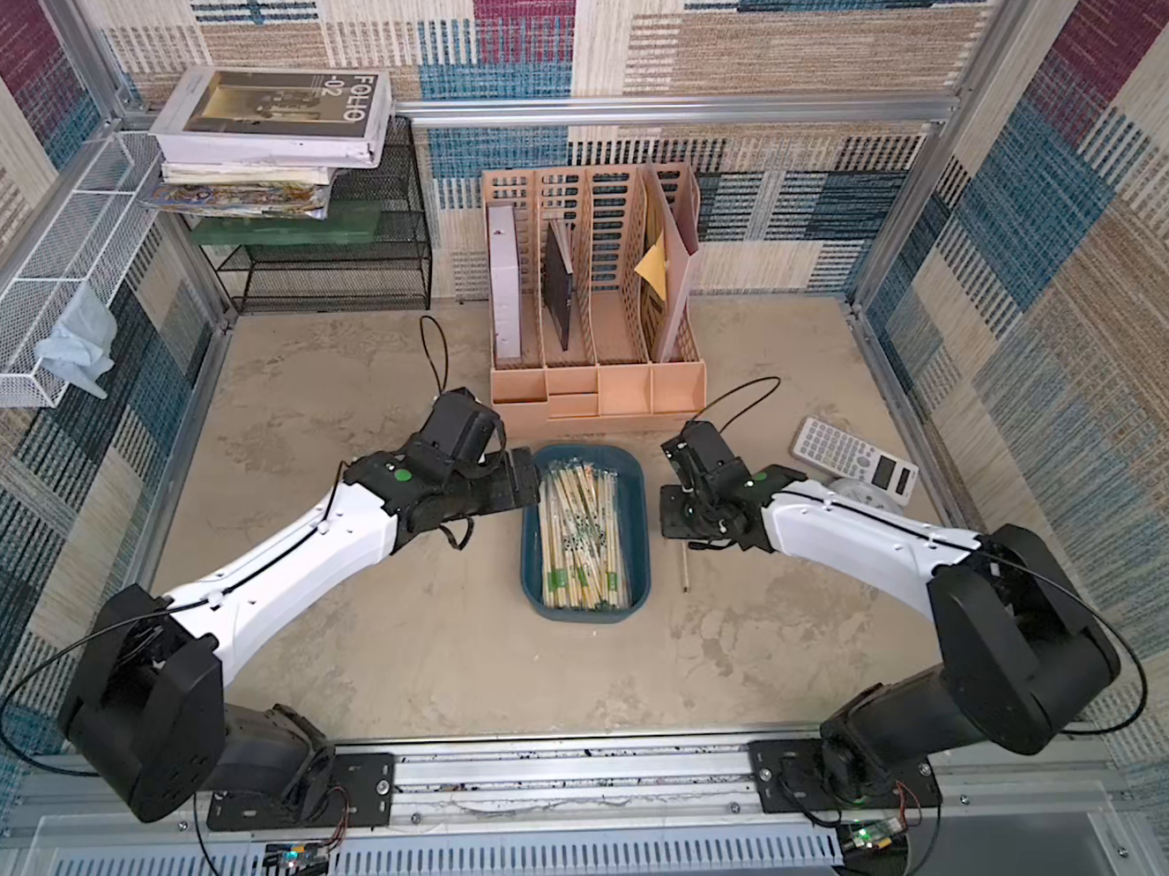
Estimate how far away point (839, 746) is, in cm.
67.0
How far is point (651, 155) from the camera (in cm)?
105.1
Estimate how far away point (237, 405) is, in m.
1.113
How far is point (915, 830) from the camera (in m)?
0.718
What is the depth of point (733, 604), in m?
0.886
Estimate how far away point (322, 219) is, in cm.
83.6
